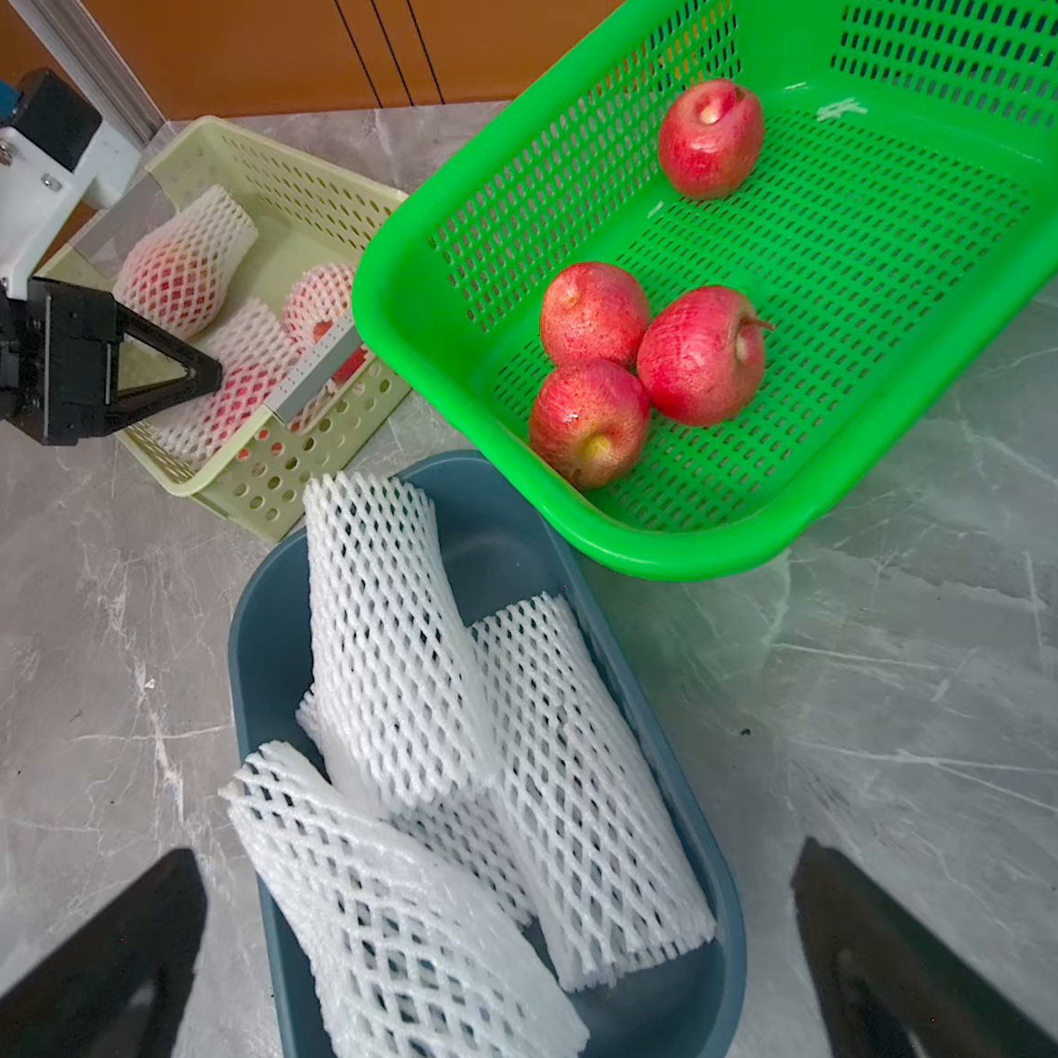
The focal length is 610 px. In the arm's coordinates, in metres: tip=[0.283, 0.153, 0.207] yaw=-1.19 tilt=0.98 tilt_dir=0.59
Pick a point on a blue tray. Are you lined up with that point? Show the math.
Blue tray: at (662, 1022)
Where the gripper would land, going straight down: (624, 884)
Offset right in the picture ≈ 0.006 m
Offset up in the picture ≈ -0.042 m
Picture right, in the arm's axes = (cos(yaw), sin(yaw)) = (cos(-1.19), sin(-1.19)) = (0.372, -0.928)
Picture up, in the arm's axes = (-sin(yaw), cos(yaw)) = (0.928, 0.372)
Move = offset right · picture right + offset up · picture up = 0.006 · (0.372, -0.928) + (-0.042) · (0.928, 0.372) = (-0.037, -0.021) m
Target = tip + move = (0.283, 0.153) + (-0.037, -0.021) = (0.246, 0.132) m
Distance to move = √((-0.037)² + (-0.021)²) = 0.043 m
Lined up (within 0.02 m)? 0.043 ≥ 0.02, so no
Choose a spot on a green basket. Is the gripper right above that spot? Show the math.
Green basket: at (905, 218)
Where the gripper would land, going straight down: (624, 884)
Offset right in the picture ≈ 0.181 m
Offset up in the picture ≈ 0.315 m
Picture right, in the arm's axes = (cos(yaw), sin(yaw)) = (cos(-1.19), sin(-1.19)) = (0.372, -0.928)
Picture up, in the arm's axes = (-sin(yaw), cos(yaw)) = (0.928, 0.372)
Move = offset right · picture right + offset up · picture up = 0.181 · (0.372, -0.928) + 0.315 · (0.928, 0.372) = (0.360, -0.051) m
Target = tip + move = (0.283, 0.153) + (0.360, -0.051) = (0.643, 0.102) m
Distance to move = √(0.360² + (-0.051)²) = 0.364 m
Lined up (within 0.02 m)? 0.364 ≥ 0.02, so no
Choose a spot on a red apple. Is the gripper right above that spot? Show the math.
Red apple: at (711, 134)
Where the gripper would land, going straight down: (624, 884)
Offset right in the picture ≈ 0.083 m
Offset up in the picture ≈ 0.360 m
Picture right, in the arm's axes = (cos(yaw), sin(yaw)) = (cos(-1.19), sin(-1.19)) = (0.372, -0.928)
Picture up, in the arm's axes = (-sin(yaw), cos(yaw)) = (0.928, 0.372)
Move = offset right · picture right + offset up · picture up = 0.083 · (0.372, -0.928) + 0.360 · (0.928, 0.372) = (0.365, 0.057) m
Target = tip + move = (0.283, 0.153) + (0.365, 0.057) = (0.648, 0.210) m
Distance to move = √(0.365² + 0.057²) = 0.369 m
Lined up (within 0.02 m)? 0.369 ≥ 0.02, so no
